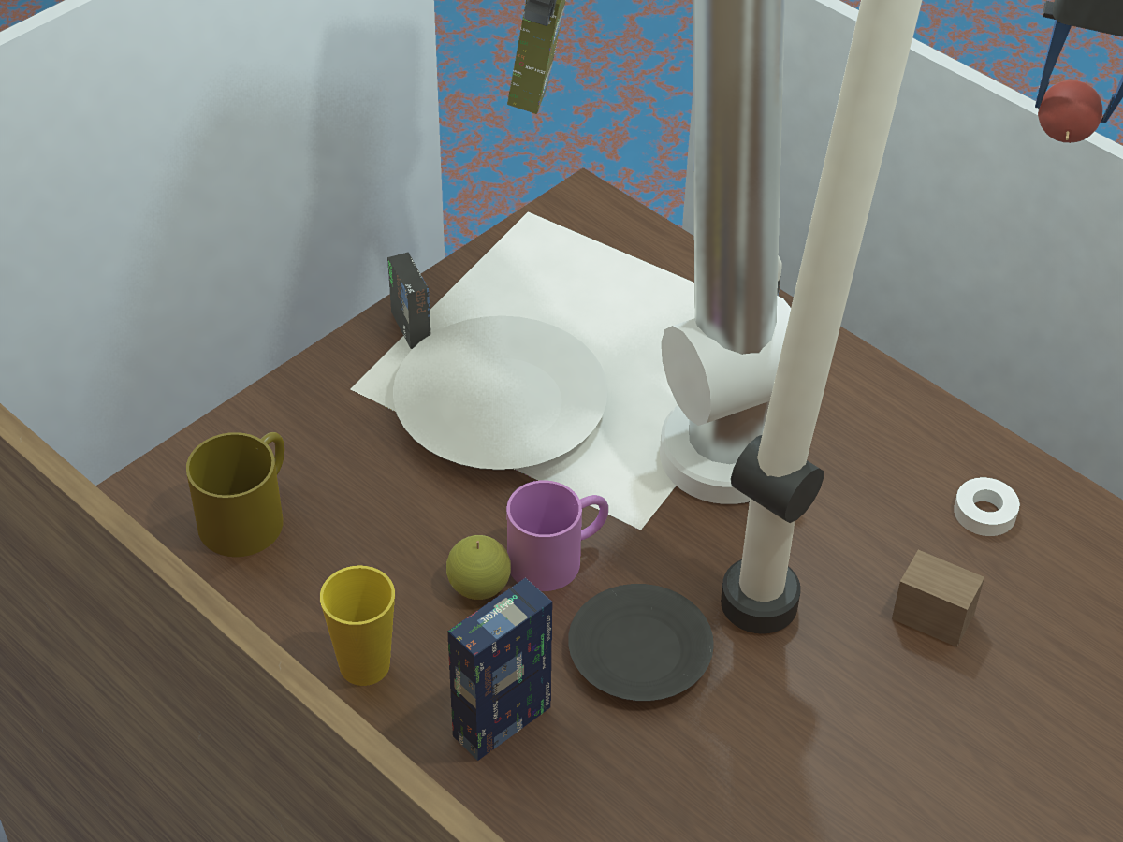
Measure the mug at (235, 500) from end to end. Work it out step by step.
Physical span: about 12.7 cm
Endpoints: (235, 432), (235, 556)
Span in pixels = 556 - 432 = 124 px
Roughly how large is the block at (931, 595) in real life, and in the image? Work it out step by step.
Physical span: about 7.7 cm
Endpoints: (900, 582), (974, 613)
Span in pixels = sqrt((974 - 900)^2 + (613 - 582)^2) = 80 px
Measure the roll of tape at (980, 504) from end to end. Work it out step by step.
Physical span: about 6.4 cm
Endpoints: (956, 498), (1016, 515)
Span in pixels = sqrt((1016 - 956)^2 + (515 - 498)^2) = 62 px
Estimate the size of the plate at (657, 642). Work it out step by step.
Physical span: about 14.3 cm
Endpoints: (568, 642), (712, 642)
Span in pixels = 712 - 568 = 144 px
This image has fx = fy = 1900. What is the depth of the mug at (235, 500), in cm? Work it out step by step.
Distance = focal length * physical span / span in pixels = 1900 * 12.7 / 124 = 194.6 cm
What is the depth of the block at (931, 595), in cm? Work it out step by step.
Distance = focal length * physical span / span in pixels = 1900 * 7.7 / 80 = 182.9 cm
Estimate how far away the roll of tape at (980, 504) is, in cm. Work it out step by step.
Distance = focal length * physical span / span in pixels = 1900 * 6.4 / 62 = 196.1 cm
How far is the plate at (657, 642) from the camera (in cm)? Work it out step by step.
Distance = focal length * physical span / span in pixels = 1900 * 14.3 / 144 = 188.7 cm
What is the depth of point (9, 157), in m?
2.085
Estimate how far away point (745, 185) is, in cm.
178.5
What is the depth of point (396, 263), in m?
2.157
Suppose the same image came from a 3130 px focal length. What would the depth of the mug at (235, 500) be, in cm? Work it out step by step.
Distance = focal length * physical span / span in pixels = 3130 * 12.7 / 124 = 320.6 cm
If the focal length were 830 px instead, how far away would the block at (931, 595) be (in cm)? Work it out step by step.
Distance = focal length * physical span / span in pixels = 830 * 7.7 / 80 = 79.9 cm
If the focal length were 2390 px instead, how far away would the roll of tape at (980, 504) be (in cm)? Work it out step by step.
Distance = focal length * physical span / span in pixels = 2390 * 6.4 / 62 = 246.7 cm
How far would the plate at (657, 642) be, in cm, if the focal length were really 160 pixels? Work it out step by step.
Distance = focal length * physical span / span in pixels = 160 * 14.3 / 144 = 15.9 cm
